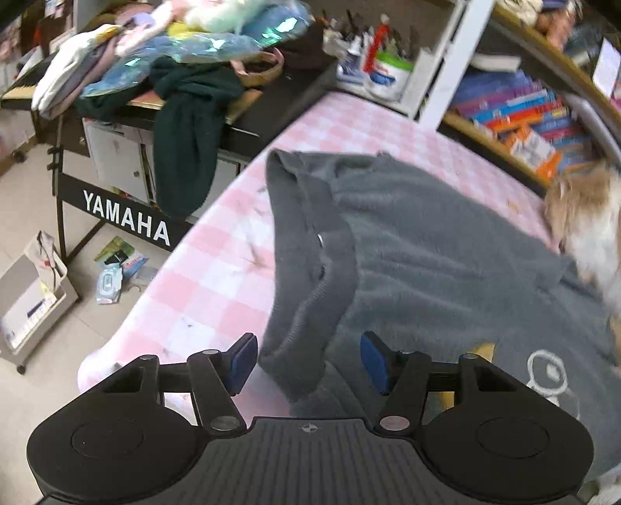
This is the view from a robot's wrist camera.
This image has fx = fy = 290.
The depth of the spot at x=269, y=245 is 23 centimeters.
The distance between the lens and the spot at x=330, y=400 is 15 centimeters.
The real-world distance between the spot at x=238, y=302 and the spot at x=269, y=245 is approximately 6 centimeters.
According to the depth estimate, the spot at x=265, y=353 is 16 centimeters from the camera.
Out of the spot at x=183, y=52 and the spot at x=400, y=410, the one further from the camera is the spot at x=183, y=52.
